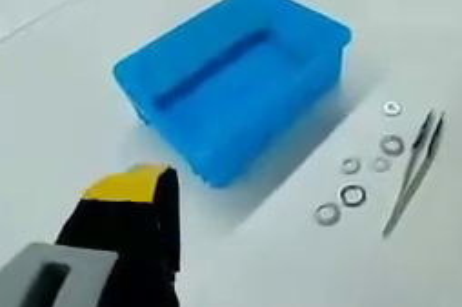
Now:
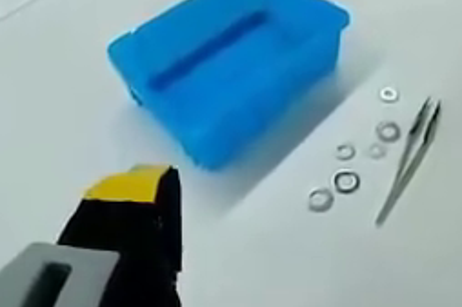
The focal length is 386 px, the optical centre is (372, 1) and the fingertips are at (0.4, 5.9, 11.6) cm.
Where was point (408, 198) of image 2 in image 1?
[412, 211]
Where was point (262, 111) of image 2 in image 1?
[269, 128]
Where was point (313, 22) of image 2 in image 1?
[316, 39]
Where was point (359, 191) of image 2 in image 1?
[365, 204]
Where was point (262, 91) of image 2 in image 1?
[268, 108]
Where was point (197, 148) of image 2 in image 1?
[204, 166]
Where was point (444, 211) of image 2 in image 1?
[448, 223]
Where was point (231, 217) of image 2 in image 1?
[239, 231]
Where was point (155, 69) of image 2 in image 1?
[160, 89]
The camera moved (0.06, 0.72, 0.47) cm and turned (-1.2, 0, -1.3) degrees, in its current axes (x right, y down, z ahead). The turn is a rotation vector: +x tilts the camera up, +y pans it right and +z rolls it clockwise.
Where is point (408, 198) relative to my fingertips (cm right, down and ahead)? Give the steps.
In image 1: (412, 211)
Lens distortion: too large to triangulate
Depth by eye ≈ 23.7 cm
Right of the camera ≈ 2.5 cm
Down from the camera ≈ 13.4 cm
From the fingertips = (right, down, depth) - fingertips = (2.5, 13.4, 23.7) - (0.4, 5.9, 11.6) = (2.1, 7.5, 12.1) cm
If I closed now, would that point be between the fingertips? no
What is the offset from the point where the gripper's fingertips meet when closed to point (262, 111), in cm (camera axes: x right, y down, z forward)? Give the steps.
In image 1: (269, 128)
Lens distortion: too large to triangulate
Depth by eye ≈ 25.9 cm
Right of the camera ≈ -7.8 cm
Down from the camera ≈ 7.9 cm
From the fingertips = (right, down, depth) - fingertips = (-7.8, 7.9, 25.9) - (0.4, 5.9, 11.6) = (-8.2, 2.0, 14.3) cm
If I closed now, would that point be between the fingertips? no
